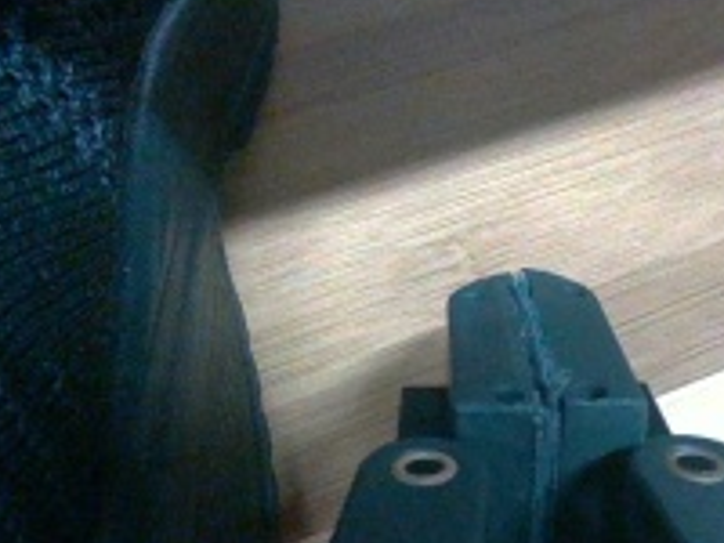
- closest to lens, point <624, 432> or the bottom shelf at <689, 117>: Point <624, 432>
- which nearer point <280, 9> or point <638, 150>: Point <638, 150>
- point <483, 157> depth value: 5.7 inches
